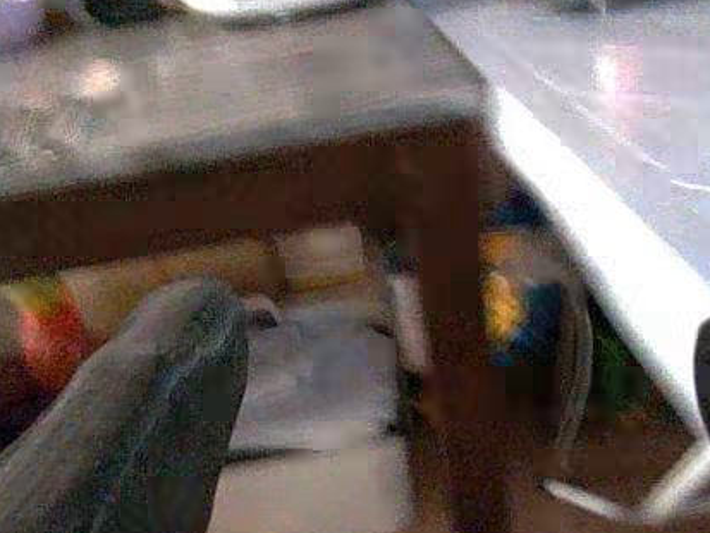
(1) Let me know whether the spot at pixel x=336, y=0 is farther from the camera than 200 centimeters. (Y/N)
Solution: N
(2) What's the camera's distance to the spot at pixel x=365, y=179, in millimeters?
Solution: 505
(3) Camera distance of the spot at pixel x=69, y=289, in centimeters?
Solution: 107.9
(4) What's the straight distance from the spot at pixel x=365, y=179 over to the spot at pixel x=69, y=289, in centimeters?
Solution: 72.2
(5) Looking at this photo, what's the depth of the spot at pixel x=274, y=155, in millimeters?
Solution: 489
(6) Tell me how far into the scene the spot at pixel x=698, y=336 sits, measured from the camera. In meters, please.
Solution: 0.098
